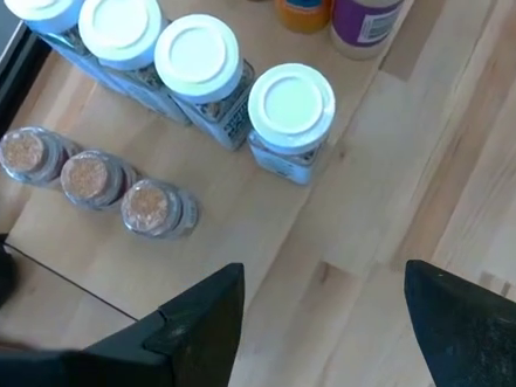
If the centre marker had to be moved to sit on the toppled jar at (160, 206), should the marker go left or right? Left
If you spun the picture half a turn, which of the toppled jar at (160, 206) or the lid at (290, 101) would sit higher in the frame? The toppled jar
After a 90-degree clockwise rotation of the image, is the lid at (290, 101) positioned above or below the toppled jar at (160, 206)? Below
